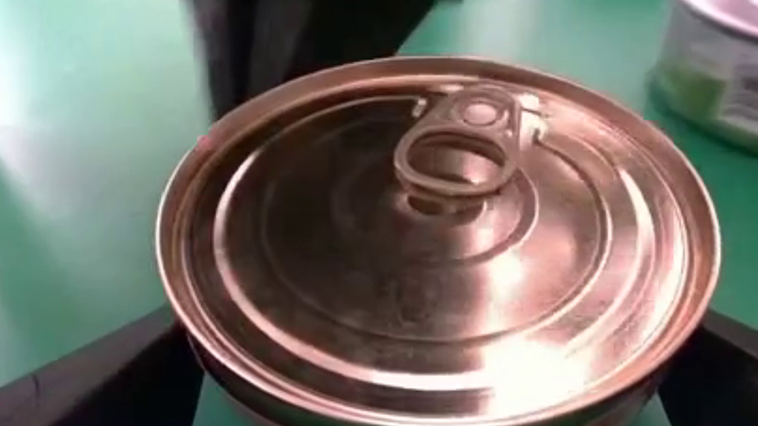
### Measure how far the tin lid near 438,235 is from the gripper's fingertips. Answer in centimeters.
2.8 centimeters.

